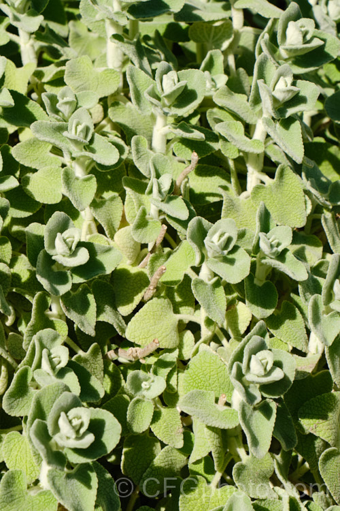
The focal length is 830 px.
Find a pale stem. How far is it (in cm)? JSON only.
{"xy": [87, 211], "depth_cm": 62.9}
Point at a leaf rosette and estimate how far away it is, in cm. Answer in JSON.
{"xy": [260, 371], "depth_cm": 53.7}
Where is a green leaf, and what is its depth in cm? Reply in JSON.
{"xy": [209, 409], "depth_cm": 54.4}
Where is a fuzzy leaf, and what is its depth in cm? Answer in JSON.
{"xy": [287, 197], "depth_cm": 63.2}
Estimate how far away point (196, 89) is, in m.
0.636
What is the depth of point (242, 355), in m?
0.554
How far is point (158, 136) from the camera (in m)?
0.652
